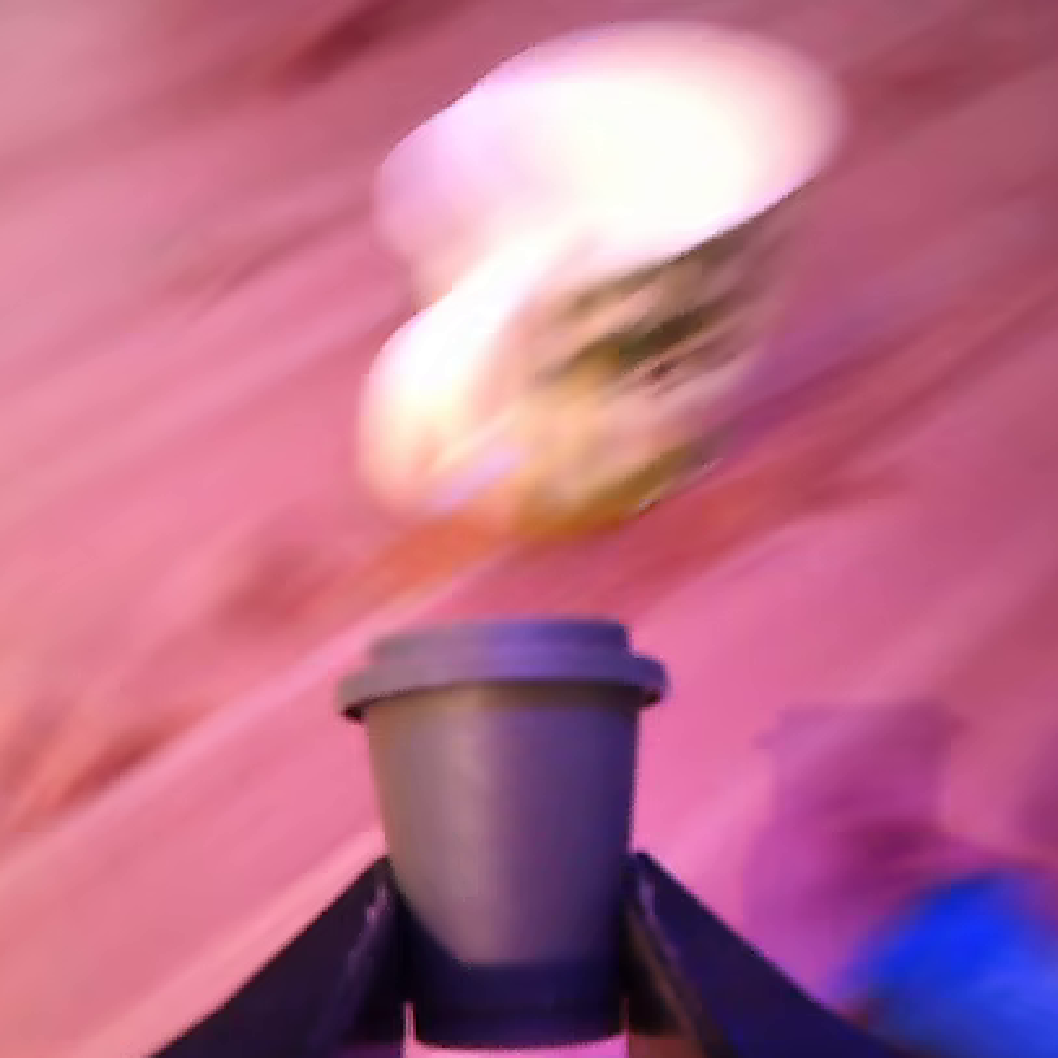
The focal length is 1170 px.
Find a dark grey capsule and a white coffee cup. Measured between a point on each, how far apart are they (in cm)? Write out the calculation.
Dark grey capsule: pixel (505, 809), depth ≈ 10.7 cm
White coffee cup: pixel (599, 258), depth ≈ 23.8 cm
Gap across the image ≈ 9.5 cm
Depth gap = 23.8 - 10.7 = 13.1 cm
Distance = sqrt(gap across the image^2 + depth gap^2) = sqrt(9.5^2 + 13.1^2) = 16.2 cm
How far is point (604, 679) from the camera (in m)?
0.107
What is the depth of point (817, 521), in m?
0.297
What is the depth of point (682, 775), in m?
0.253
